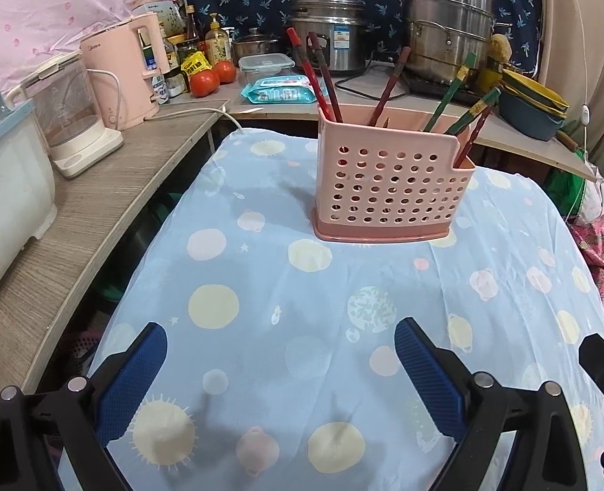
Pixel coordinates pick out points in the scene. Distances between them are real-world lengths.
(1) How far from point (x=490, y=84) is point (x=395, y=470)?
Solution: About 1045 millimetres.
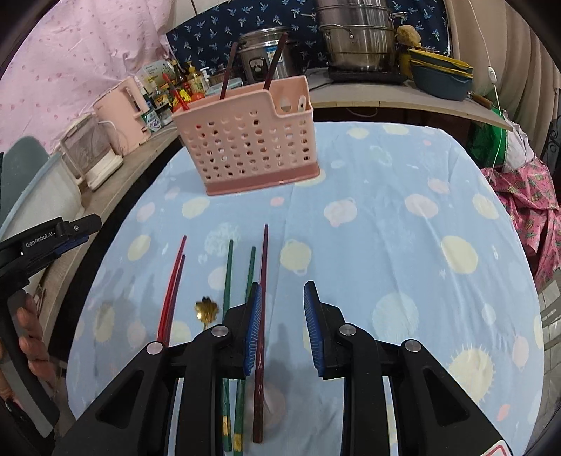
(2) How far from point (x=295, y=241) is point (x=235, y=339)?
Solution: About 177 millimetres.
